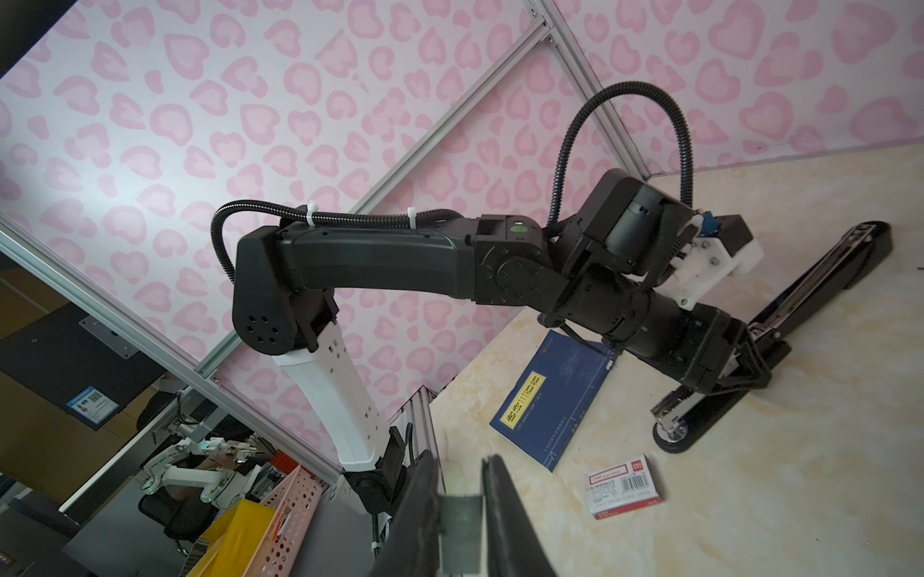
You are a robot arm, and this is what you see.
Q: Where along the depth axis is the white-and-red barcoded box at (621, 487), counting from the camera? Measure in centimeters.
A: around 32.4cm
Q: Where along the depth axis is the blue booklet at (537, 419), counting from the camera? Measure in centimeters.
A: around 46.3cm
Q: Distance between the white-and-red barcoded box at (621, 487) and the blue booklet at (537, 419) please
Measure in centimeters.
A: around 14.8cm
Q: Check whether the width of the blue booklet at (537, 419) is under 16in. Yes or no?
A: yes
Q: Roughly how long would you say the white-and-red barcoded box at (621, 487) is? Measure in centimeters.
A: around 6.7cm
